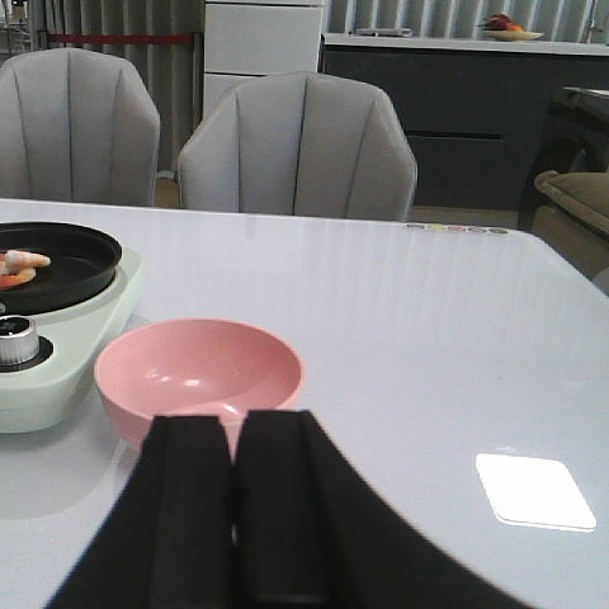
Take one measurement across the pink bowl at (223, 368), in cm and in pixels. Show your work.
Actual size ≈ 12.5 cm
Edges: (96, 380), (299, 388)
Size in pixels = sqrt((299 - 96)^2 + (388 - 380)^2) = 203 px
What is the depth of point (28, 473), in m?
0.39
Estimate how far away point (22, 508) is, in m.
0.36
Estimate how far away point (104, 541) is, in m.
0.08
